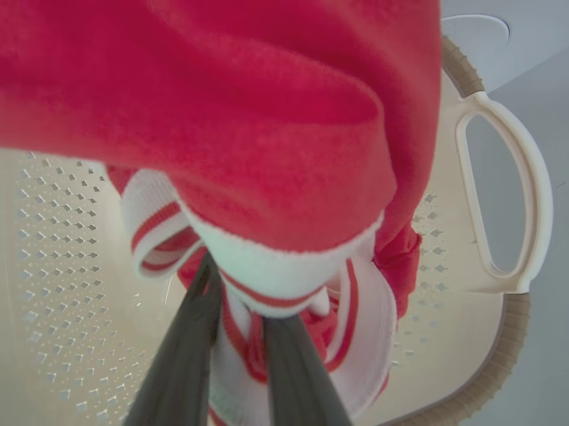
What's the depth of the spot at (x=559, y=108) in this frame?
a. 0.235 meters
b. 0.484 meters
b
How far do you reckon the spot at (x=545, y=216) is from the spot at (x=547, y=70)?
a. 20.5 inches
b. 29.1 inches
a
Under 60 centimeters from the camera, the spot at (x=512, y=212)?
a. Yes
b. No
a
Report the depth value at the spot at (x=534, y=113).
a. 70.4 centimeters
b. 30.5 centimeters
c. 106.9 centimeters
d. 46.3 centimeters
d
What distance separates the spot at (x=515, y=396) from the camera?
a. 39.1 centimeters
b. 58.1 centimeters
a
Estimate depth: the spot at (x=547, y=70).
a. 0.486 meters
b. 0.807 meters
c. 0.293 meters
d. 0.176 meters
a
